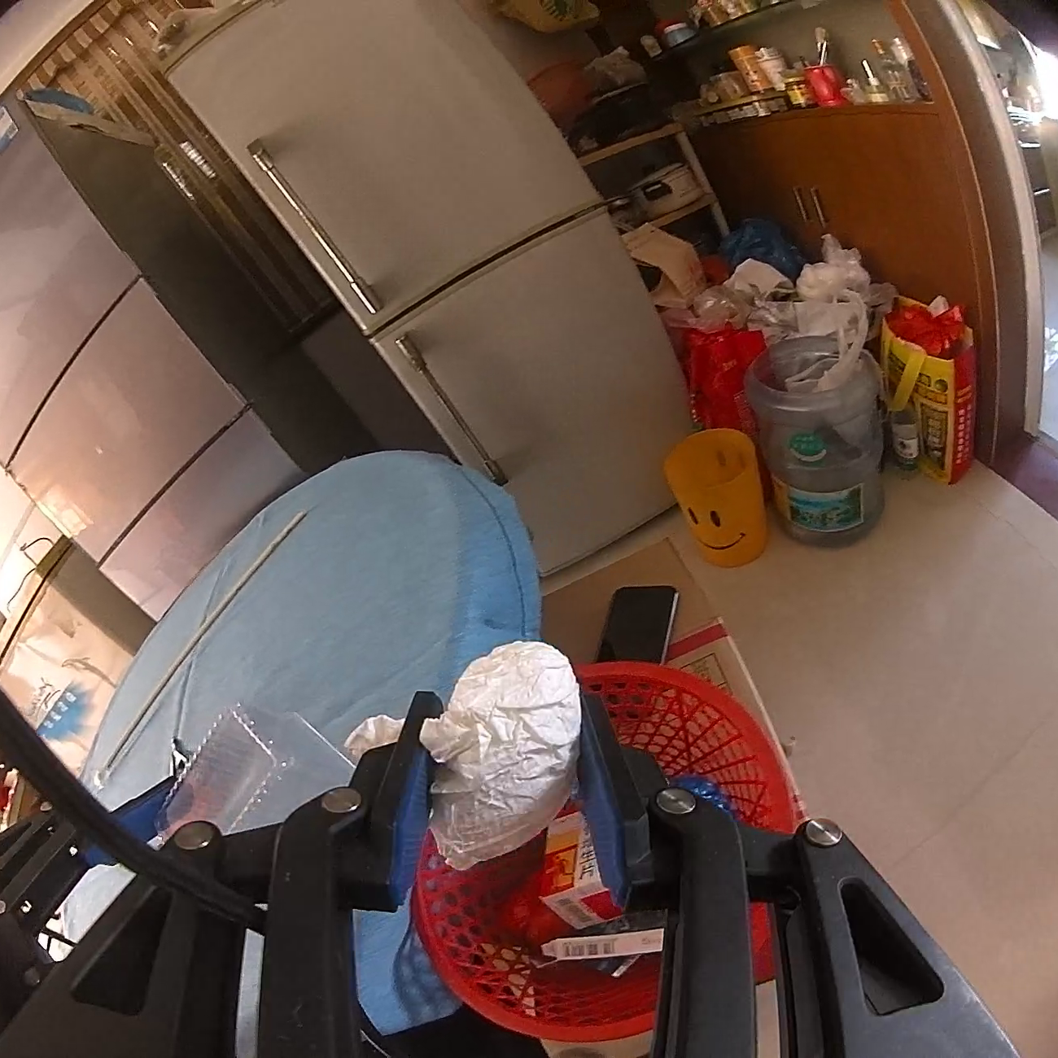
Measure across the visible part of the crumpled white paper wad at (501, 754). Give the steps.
Actual size ≈ 3.0 cm
Edges: (435, 762), (578, 745)
Apparent size = √((578 − 435)² + (762 − 745)²) = 144 px
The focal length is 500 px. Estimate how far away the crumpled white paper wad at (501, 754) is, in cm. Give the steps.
Distance = focal length × actual size ÷ apparent size = 500 × 3.0 ÷ 144 = 10.4 cm
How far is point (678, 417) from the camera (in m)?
1.018
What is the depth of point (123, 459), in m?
0.774
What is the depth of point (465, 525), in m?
0.445
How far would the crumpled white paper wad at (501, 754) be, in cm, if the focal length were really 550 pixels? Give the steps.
Distance = focal length × actual size ÷ apparent size = 550 × 3.0 ÷ 144 = 11.5 cm
